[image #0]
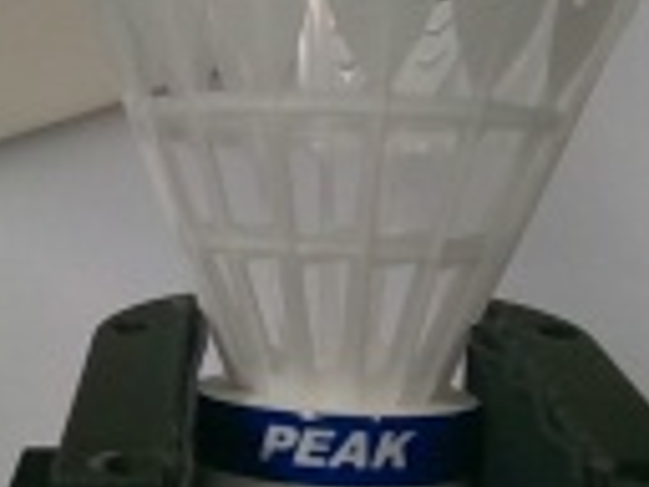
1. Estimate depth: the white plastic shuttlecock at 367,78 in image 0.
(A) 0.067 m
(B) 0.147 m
A
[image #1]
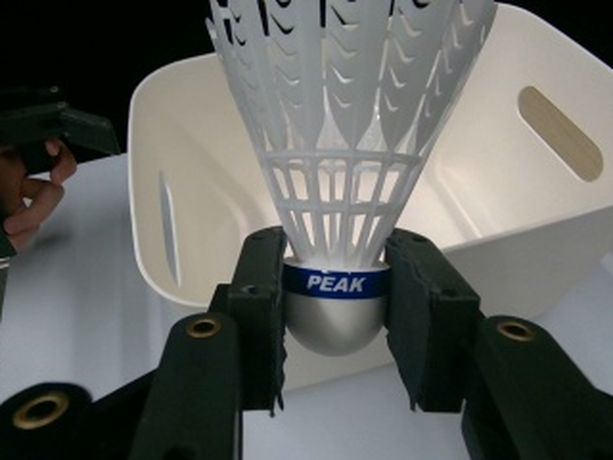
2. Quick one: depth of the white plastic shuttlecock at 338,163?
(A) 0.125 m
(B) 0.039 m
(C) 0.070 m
C
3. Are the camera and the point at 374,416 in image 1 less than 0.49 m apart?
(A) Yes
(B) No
A
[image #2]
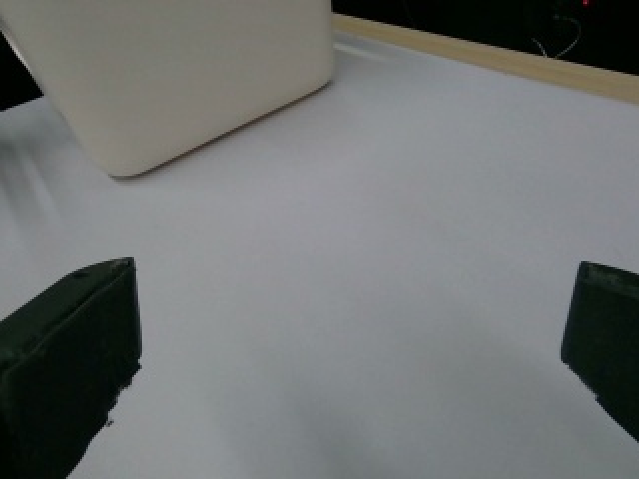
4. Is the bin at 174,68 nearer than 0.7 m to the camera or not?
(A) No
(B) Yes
B
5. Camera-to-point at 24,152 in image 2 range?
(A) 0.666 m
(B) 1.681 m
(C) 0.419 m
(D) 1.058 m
C
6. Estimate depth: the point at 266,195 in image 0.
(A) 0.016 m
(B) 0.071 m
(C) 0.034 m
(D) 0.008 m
B
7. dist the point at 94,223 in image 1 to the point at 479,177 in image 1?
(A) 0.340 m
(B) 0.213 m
A
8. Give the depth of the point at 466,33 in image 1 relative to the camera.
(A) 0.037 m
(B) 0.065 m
B
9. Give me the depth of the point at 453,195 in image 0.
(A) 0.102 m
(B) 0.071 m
B
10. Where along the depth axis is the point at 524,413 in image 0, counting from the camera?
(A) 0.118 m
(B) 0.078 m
B
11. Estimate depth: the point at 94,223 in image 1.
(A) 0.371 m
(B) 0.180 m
A
